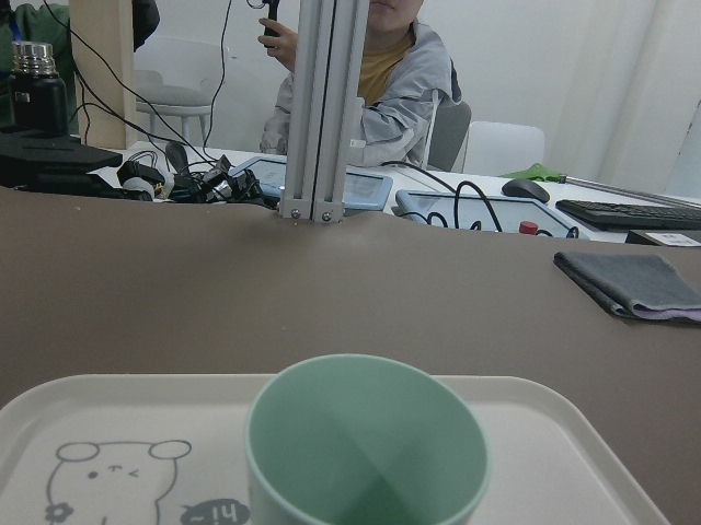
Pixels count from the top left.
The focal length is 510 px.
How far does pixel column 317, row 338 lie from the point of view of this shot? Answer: 0.350 m
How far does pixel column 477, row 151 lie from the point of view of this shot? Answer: 1.952 m
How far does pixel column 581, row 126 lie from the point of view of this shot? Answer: 2.300 m
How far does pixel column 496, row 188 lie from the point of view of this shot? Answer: 1.201 m
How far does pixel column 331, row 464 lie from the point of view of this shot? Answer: 0.198 m
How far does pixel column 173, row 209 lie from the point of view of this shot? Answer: 0.533 m
